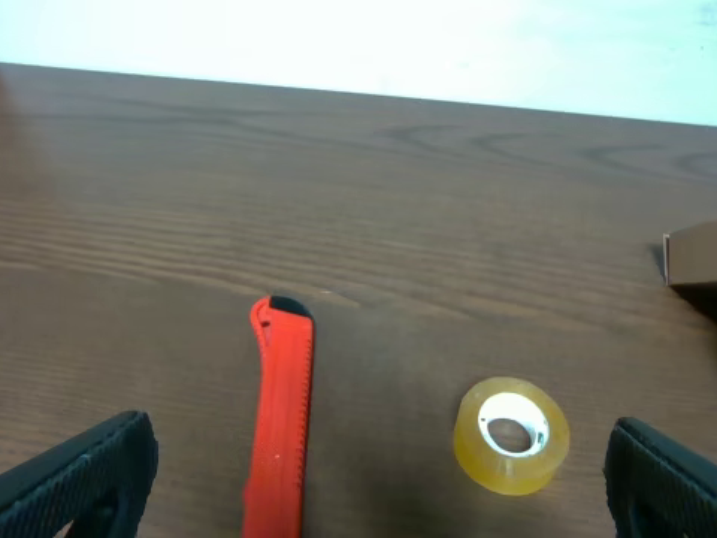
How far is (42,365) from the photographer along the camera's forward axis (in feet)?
0.91

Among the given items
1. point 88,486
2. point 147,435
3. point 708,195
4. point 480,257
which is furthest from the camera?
point 708,195

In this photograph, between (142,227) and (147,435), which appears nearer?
(147,435)

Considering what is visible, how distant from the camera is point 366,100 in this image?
55.9 centimetres

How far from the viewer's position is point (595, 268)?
0.35 meters

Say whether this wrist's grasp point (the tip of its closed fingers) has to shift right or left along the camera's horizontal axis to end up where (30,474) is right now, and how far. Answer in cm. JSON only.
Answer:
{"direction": "left", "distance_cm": 4.9}

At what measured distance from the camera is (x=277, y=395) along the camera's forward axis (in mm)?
249

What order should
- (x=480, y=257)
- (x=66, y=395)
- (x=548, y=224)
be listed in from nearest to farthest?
(x=66, y=395) → (x=480, y=257) → (x=548, y=224)

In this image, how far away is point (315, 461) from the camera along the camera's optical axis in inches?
9.40

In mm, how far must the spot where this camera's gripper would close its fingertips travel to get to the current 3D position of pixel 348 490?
150

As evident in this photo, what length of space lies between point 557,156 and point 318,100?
10.57 inches

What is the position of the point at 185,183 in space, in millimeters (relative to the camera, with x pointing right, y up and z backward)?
(-148, 74, -424)

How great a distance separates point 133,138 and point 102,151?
3.4cm

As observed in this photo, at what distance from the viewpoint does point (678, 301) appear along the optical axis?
32.6cm

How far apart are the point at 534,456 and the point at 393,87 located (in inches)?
17.69

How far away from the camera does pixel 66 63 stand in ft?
1.99

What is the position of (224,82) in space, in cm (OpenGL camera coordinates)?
(-16.0, 22.4, -58.9)

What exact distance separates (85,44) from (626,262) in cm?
63.1

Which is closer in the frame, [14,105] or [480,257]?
[480,257]

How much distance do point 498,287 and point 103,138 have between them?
40.0 centimetres

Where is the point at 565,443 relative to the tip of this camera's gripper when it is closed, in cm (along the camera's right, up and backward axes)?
(9.6, -4.9, -13.2)

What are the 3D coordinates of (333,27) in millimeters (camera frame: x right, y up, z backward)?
(-26, 261, -525)

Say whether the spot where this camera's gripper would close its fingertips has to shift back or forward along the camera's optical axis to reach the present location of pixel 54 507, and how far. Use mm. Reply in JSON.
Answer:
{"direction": "back", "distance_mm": 24}

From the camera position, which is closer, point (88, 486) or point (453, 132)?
point (88, 486)

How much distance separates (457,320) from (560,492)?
0.12 metres

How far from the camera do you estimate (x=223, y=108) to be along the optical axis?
1.759ft

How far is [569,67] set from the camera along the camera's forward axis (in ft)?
1.68
